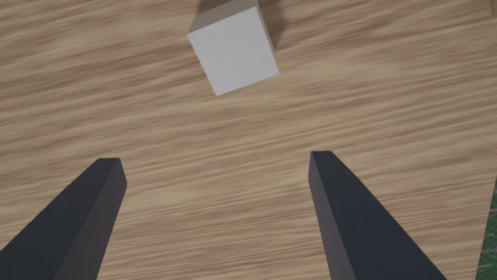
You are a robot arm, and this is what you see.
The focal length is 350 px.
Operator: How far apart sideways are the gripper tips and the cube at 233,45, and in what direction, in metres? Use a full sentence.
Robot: Compared with the fingertips, the cube at 233,45 sits off to the side by 0.005 m right.
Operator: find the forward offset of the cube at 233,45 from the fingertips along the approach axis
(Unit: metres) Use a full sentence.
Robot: The fingertips would draw even with the cube at 233,45 after a forward move of 0.136 m.
